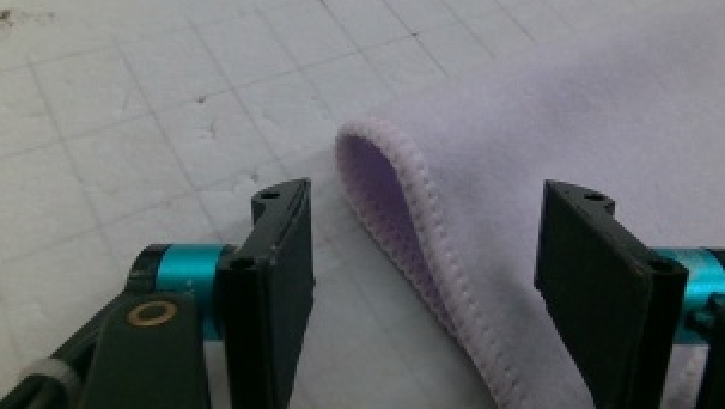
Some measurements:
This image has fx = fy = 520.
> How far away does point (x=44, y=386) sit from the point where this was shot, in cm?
6.3 cm, roughly.
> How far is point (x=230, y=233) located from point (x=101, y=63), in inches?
Around 2.2 in.
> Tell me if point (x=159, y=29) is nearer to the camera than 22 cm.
Yes.
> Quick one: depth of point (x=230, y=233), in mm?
That's 111 mm.
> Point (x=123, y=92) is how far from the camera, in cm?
Close to 12.4 cm.
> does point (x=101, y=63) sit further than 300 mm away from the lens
No.
